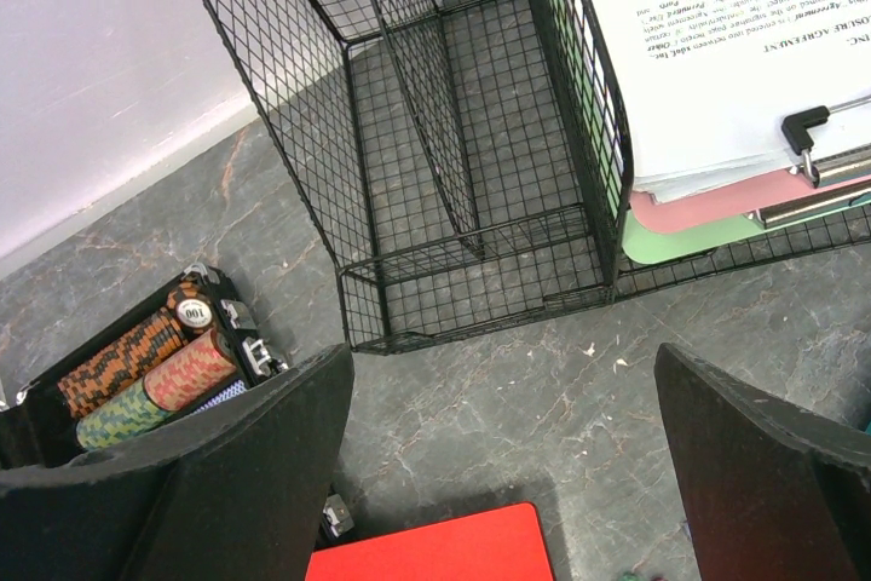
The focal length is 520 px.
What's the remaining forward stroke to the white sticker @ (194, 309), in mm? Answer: About 189mm along the axis.
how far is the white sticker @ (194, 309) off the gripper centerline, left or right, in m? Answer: 0.264m left, more or less.
